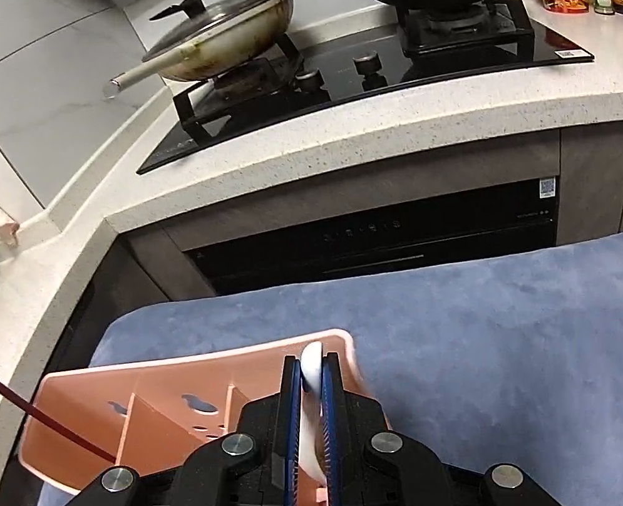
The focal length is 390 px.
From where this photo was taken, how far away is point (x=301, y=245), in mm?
590
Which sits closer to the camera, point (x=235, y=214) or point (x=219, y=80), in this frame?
point (x=235, y=214)
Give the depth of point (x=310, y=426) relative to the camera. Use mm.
115
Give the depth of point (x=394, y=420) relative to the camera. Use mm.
243
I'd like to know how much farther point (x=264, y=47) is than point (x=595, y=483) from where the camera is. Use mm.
479
